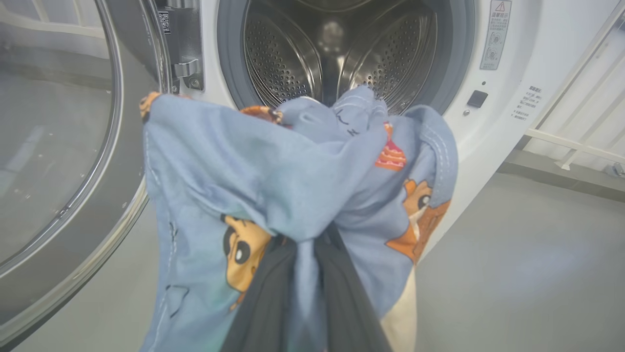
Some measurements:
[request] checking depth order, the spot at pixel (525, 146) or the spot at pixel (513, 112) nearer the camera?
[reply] From the camera's viewpoint, the closer of the spot at pixel (525, 146) and the spot at pixel (513, 112) is the spot at pixel (513, 112).
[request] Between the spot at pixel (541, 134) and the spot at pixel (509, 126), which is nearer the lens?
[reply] From the camera's viewpoint, the closer of the spot at pixel (509, 126) and the spot at pixel (541, 134) is the spot at pixel (509, 126).
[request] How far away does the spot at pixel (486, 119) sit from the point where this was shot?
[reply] The distance between the lens and the spot at pixel (486, 119) is 13.7 in.
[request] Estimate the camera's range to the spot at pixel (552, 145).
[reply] The spot at pixel (552, 145) has a depth from the camera of 50.2 in.
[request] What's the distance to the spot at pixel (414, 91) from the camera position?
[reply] Judging by eye, the spot at pixel (414, 91) is 15.4 in from the camera.
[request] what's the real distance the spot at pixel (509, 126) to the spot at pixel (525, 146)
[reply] Going straight from the spot at pixel (509, 126) to the spot at pixel (525, 146) covers 54.1 in.
